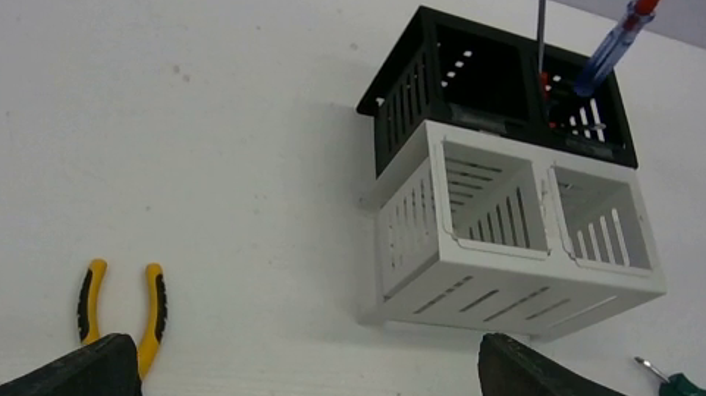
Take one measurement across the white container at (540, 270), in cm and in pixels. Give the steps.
Physical span ~ 20.5 cm
Edges: (376, 218), (654, 247)
Apparent span = sqrt((654 - 376)**2 + (247 - 218)**2) = 280 px
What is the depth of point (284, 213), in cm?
47.3
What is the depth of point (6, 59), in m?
0.44
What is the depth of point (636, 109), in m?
0.69
